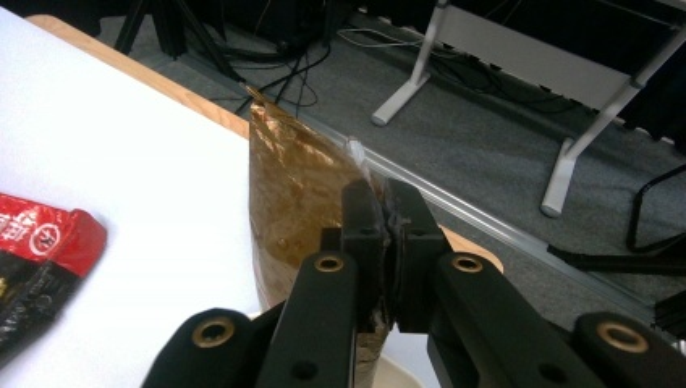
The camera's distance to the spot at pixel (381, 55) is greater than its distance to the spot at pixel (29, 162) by 1.49 metres.
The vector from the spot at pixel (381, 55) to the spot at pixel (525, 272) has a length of 1.27 metres.
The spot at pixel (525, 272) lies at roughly 1.17 metres from the camera.
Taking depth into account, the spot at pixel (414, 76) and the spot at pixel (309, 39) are 0.54 metres apart.
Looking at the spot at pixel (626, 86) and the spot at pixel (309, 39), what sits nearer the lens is the spot at pixel (626, 86).
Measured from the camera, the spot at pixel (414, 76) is 1.65 metres away.
